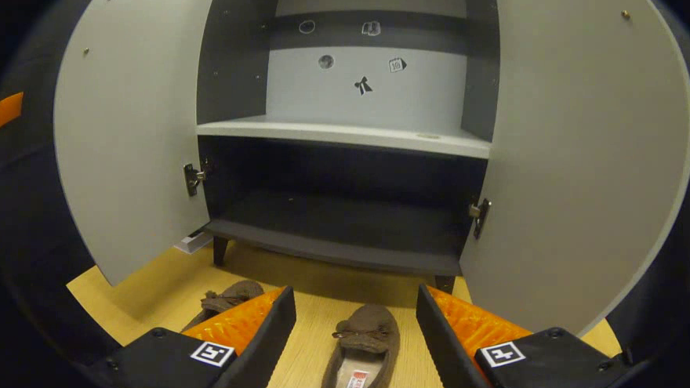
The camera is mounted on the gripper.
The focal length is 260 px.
Report the depth value at the spot at pixel (270, 63). [mm] A rough figure will do. Answer: about 587mm
Can you estimate how far the spot at pixel (390, 67) is from the spot at pixel (349, 227), in mm? A rough figure will do. Answer: about 449mm
Depth to the spot at pixel (552, 300), please. [mm] A rough figure will do. Answer: about 127mm
